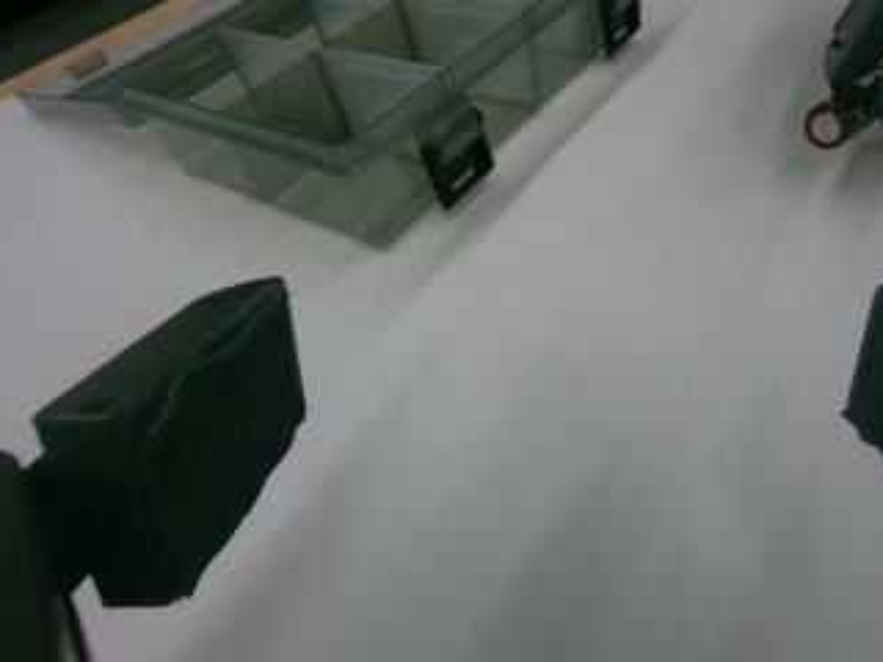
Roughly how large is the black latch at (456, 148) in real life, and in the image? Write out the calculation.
Actual size ≈ 2.8 cm
Opposite edges: (442, 115), (472, 186)
Size in the image = √((472 − 442)² + (186 − 115)²) = 77 px
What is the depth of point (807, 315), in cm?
16.4
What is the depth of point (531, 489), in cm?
14.2
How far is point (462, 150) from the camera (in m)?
0.202
